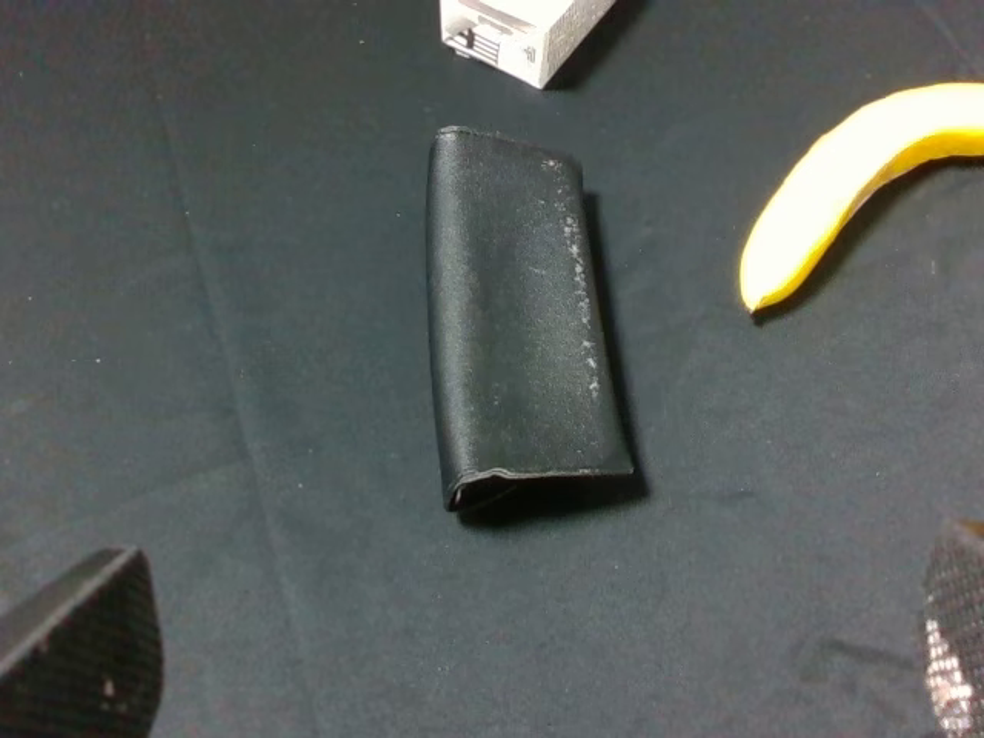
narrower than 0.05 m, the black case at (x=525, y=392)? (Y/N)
N

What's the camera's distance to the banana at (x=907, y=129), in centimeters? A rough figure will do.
It's roughly 44 cm from the lens.

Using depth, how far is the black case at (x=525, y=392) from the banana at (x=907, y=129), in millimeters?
Around 228 mm.

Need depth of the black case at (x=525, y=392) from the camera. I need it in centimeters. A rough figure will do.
The black case at (x=525, y=392) sits about 36 cm away.

